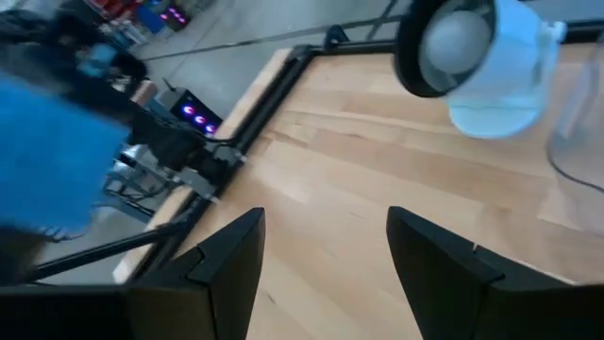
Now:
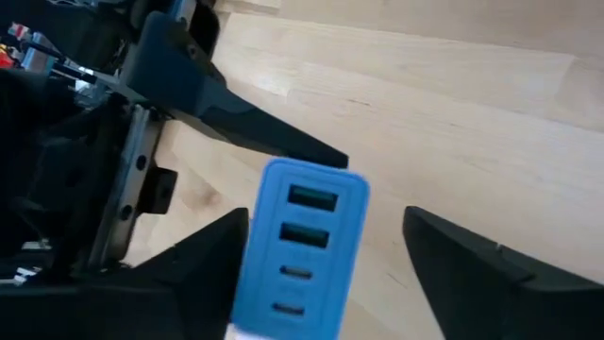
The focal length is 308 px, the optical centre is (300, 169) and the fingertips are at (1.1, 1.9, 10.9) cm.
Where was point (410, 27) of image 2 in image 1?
[390, 170]
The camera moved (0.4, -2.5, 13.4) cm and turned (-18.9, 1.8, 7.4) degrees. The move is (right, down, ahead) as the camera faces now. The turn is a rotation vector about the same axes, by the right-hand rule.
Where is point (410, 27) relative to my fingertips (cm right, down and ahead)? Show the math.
Same point in image 1: (390, 170)
Lens distortion: small
With the camera's turn undone = (390, 170) rotated by (18.9, -1.8, -7.4) degrees = (377, 53)
Parallax in x = 377 − 410 = -33 px
Pixels from centre = 377 − 300 = 77 px
Depth = (focal length × move right − pixels from centre × move ahead) / parallax = (308 × 0.4 − 77 × 13.4) / (-33) = (123.2 − 1031.8) / (-33) = -908.6 / (-33) = 27.5 cm
Right of the camera = (x − centre x) × depth / focal length = (410 − 300) × 27.5 / 308 = 9.8 cm
Down from the camera = (y − centre y) × depth / focal length = (27 − 169) × 27.5 / 308 = -12.7 cm
From the fingertips = (right, down, depth) − fingertips = (9.8, -12.7, 27.5) − (1.1, 1.9, 10.9) = (8.7, -14.6, 16.6) cm
Between the fingers? no
